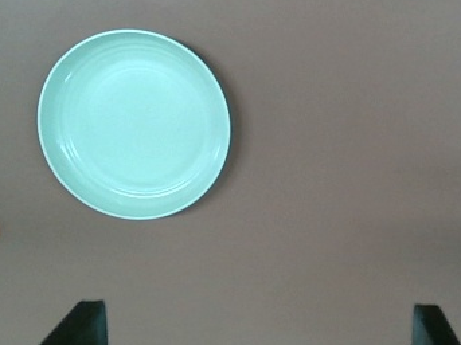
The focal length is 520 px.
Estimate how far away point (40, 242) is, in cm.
58.2
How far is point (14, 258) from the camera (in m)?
0.586
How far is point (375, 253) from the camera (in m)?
0.578
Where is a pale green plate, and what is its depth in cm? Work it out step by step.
Pixel: (132, 108)
Edges: (38, 124), (229, 124)
Size in pixels = 229 - 38 = 191 px
Real size: about 19.7 cm
Distance = focal length * real size / size in pixels = 520 * 19.7 / 191 = 53.6 cm
